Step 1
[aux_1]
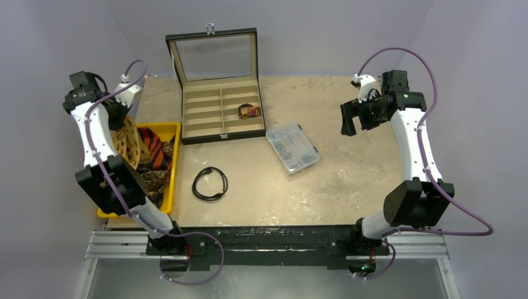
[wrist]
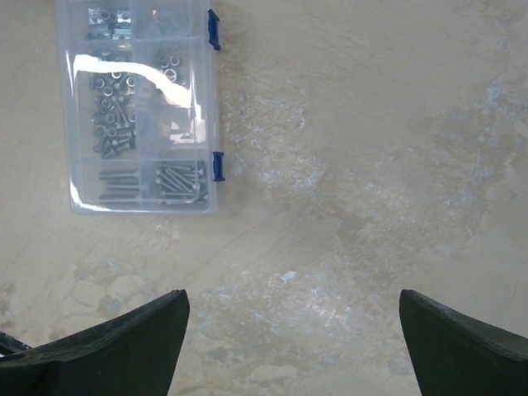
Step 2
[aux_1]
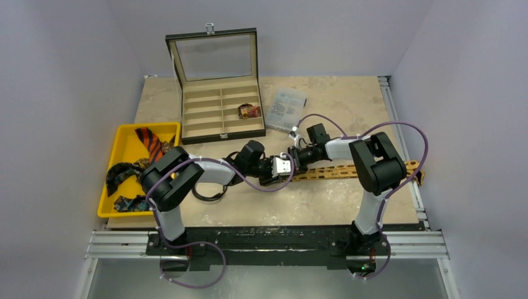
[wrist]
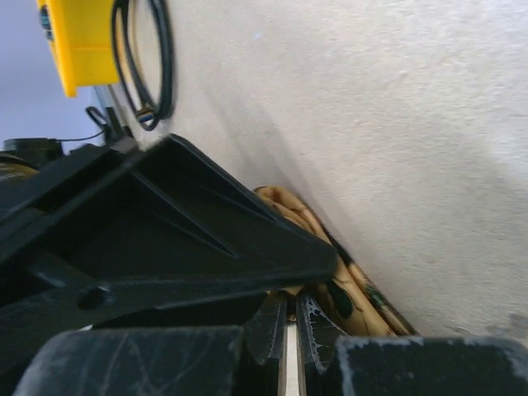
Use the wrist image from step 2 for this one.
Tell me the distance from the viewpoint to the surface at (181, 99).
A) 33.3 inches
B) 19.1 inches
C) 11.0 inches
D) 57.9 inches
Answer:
C
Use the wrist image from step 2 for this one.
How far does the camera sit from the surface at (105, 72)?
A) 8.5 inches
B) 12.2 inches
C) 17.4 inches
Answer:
C
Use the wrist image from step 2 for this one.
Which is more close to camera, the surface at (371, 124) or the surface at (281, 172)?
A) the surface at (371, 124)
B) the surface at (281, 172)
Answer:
A
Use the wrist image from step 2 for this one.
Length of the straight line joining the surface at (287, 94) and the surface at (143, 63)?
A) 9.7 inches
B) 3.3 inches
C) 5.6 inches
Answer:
A
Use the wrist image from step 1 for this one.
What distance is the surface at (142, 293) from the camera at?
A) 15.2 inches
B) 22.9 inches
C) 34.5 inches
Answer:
A
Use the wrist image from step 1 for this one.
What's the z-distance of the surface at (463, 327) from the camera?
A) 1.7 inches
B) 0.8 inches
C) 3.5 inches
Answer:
C
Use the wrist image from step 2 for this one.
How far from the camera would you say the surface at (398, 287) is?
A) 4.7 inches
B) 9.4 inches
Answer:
A
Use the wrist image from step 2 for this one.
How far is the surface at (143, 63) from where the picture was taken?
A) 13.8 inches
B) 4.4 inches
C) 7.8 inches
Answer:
A
